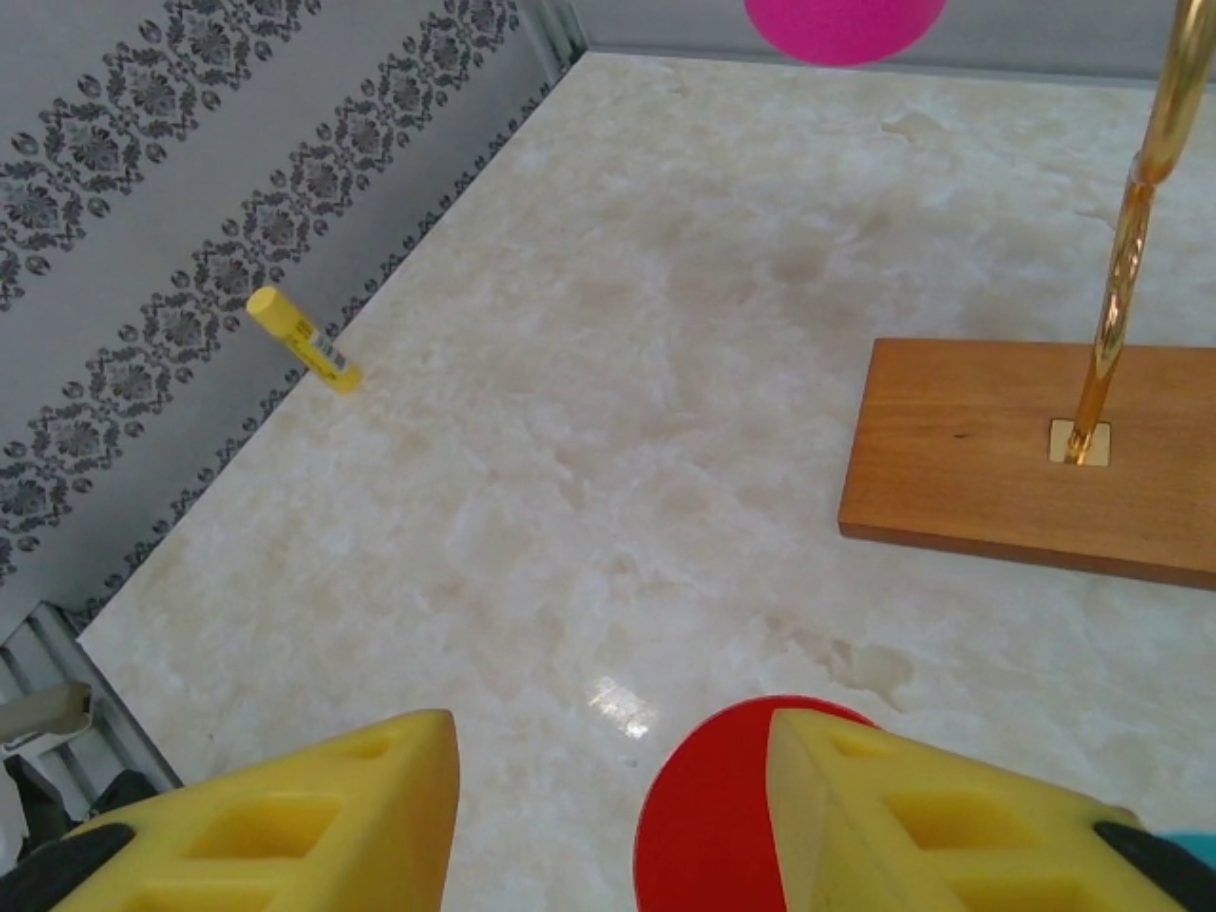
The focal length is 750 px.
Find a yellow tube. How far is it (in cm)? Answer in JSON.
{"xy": [303, 337], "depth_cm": 56.1}
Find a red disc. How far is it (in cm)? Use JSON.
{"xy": [713, 827], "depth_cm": 20.5}
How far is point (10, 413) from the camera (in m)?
0.55
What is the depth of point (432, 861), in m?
0.08
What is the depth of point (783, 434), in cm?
44.6
